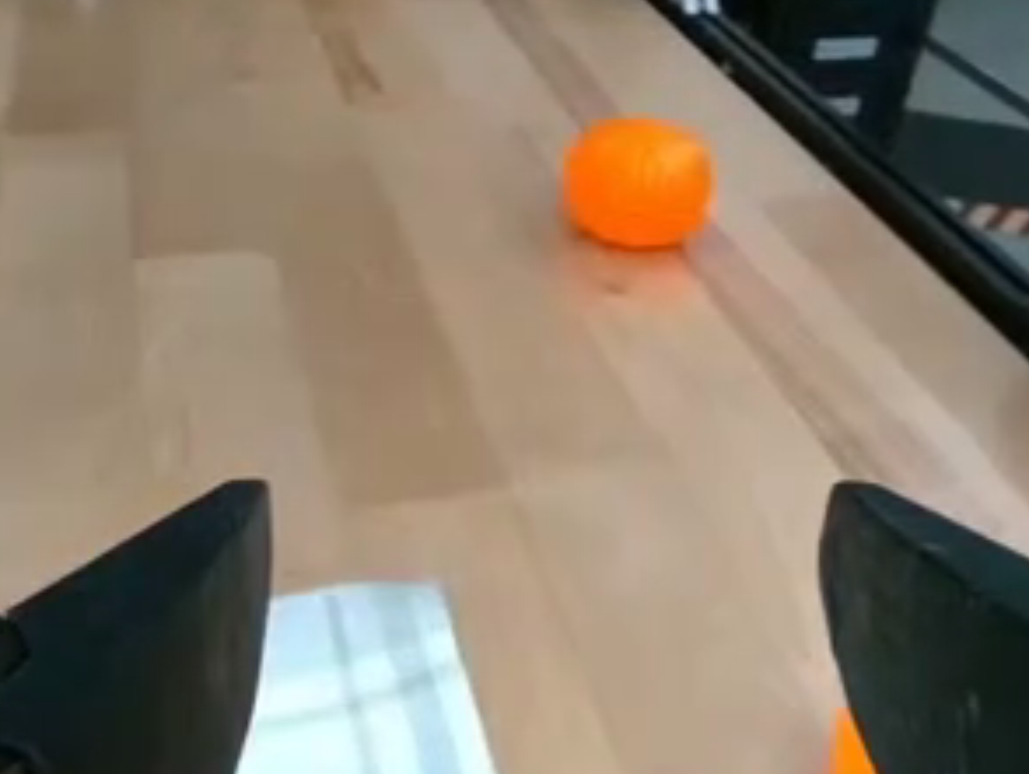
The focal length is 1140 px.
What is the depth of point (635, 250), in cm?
41.1
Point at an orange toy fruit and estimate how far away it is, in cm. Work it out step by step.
Pixel: (638, 166)
Edge pixels: (565, 183), (712, 183)
Apparent size = 712 - 565 = 147 px
Actual size ≈ 5.1 cm
Depth = focal length * actual size / apparent size = 1140 * 5.1 / 147 = 39.6 cm
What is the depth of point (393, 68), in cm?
53.1
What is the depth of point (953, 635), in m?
0.080
